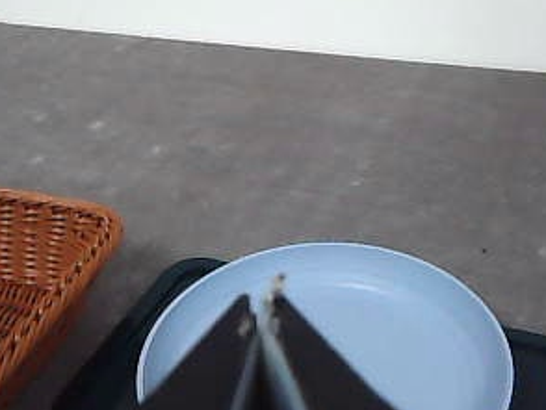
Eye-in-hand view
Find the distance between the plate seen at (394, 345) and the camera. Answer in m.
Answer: 0.484 m
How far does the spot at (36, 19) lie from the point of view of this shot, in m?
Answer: 0.956 m
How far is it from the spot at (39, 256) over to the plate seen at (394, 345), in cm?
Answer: 23.6 cm
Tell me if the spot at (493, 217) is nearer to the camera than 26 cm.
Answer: no
